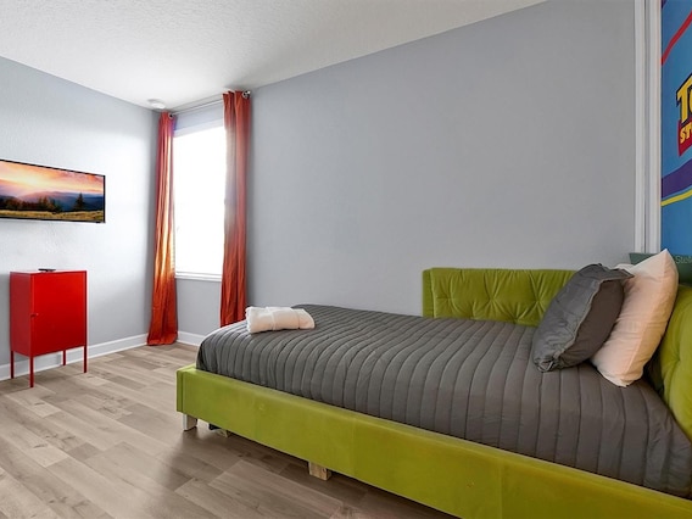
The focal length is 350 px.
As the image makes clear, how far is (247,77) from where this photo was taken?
133 inches

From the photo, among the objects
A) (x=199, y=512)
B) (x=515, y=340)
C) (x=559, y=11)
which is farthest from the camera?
(x=559, y=11)

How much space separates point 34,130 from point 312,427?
11.9 feet

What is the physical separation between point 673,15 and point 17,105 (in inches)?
185

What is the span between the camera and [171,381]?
2890 millimetres

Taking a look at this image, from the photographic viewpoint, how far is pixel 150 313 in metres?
4.15

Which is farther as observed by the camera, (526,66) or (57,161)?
(57,161)

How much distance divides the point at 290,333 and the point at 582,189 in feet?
6.80

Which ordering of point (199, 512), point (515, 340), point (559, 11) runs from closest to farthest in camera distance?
1. point (199, 512)
2. point (515, 340)
3. point (559, 11)

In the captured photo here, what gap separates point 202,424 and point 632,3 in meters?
3.71

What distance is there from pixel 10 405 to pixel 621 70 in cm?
464

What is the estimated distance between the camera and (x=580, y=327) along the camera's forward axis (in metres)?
1.40

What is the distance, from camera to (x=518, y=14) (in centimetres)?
251

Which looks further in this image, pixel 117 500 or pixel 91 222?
pixel 91 222

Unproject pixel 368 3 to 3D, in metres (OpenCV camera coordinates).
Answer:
(0.15, -1.73, 2.39)

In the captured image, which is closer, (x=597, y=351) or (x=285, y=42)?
(x=597, y=351)

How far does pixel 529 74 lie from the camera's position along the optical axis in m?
2.49

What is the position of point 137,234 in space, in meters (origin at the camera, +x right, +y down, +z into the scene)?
(-2.45, -0.29, 4.01)

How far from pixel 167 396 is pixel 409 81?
311cm

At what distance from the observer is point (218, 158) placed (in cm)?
398

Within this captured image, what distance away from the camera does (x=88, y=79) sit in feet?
10.9

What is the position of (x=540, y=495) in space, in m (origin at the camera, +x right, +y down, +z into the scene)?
(0.64, 0.79, 1.21)

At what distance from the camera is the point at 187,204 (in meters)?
4.21
